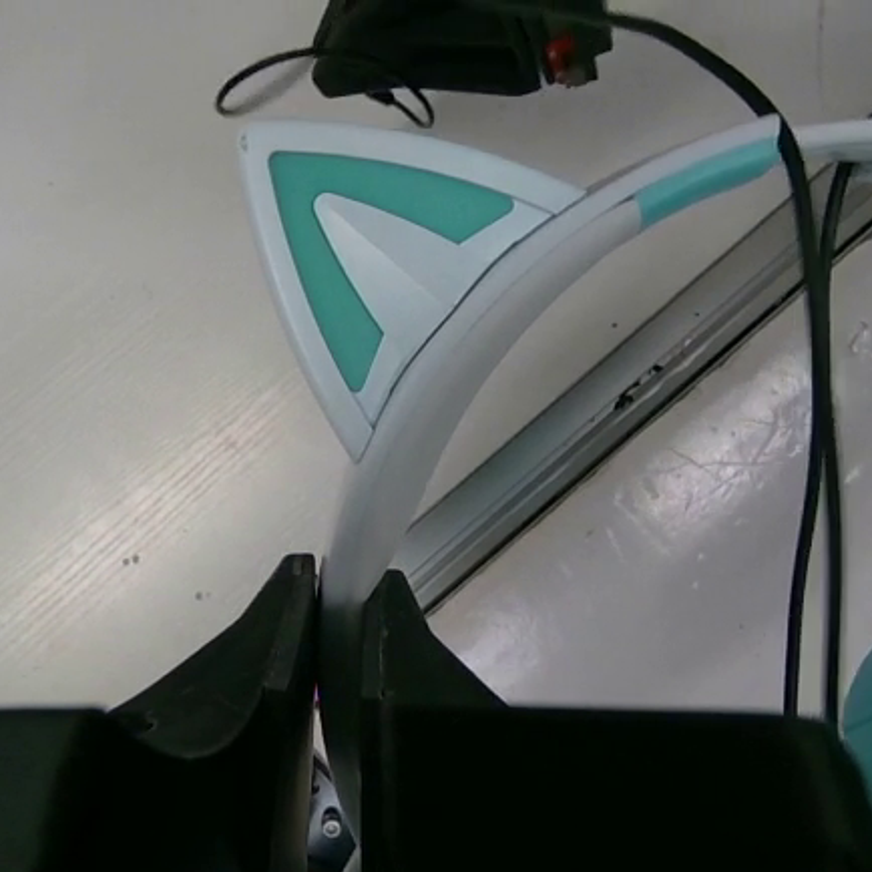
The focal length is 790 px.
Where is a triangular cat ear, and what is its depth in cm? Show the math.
Pixel: (380, 226)
Edge pixels: (241, 133), (450, 310)
Span in the image = sqrt((450 - 241)^2 + (310 - 133)^2) = 274 px
Real span: about 4.1 cm
Distance = focal length * real span / span in the image = 790 * 4.1 / 274 = 11.8 cm
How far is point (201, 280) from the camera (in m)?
0.413
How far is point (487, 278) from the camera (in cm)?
12.2
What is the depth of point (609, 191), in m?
0.121
